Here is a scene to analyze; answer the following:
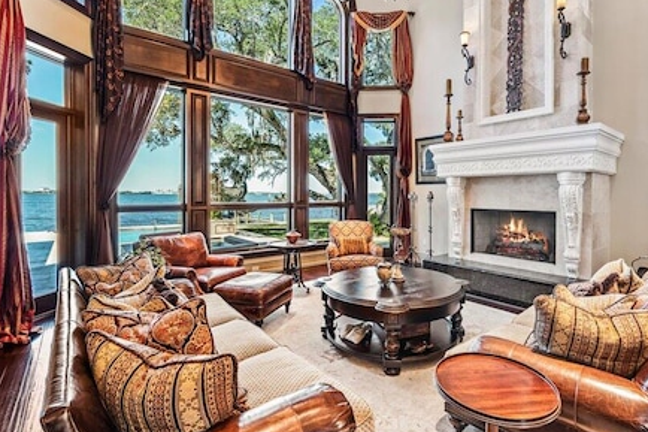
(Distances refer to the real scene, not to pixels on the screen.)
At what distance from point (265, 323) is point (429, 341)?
64.9 inches

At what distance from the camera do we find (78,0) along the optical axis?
171 inches

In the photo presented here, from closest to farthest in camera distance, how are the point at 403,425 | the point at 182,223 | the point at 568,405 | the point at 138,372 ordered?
the point at 138,372 → the point at 568,405 → the point at 403,425 → the point at 182,223

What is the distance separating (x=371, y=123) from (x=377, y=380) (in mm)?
5282

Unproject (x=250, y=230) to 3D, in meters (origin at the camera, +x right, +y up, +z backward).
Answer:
(-1.12, -0.21, -6.12)

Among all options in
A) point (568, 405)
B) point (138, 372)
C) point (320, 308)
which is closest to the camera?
point (138, 372)

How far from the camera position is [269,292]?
3722 millimetres

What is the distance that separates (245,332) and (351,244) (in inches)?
114

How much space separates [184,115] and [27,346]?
10.4 feet

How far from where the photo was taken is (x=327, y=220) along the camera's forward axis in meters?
6.94

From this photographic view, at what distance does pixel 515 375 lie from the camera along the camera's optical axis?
1.42 m

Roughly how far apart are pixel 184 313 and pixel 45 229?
364cm

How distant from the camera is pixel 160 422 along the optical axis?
1.17 m

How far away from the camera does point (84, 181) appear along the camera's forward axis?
458cm

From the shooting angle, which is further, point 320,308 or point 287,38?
point 287,38

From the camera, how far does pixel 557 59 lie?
4016 millimetres

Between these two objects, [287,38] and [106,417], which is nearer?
[106,417]

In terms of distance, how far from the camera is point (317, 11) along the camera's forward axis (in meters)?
6.59

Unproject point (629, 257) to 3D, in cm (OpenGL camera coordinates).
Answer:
(357, -48, -398)

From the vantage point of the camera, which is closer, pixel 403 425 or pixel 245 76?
pixel 403 425

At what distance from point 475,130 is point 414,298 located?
3.10m

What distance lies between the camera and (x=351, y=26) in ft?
22.0

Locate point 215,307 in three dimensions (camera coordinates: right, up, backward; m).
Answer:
(-0.84, -0.72, -3.17)
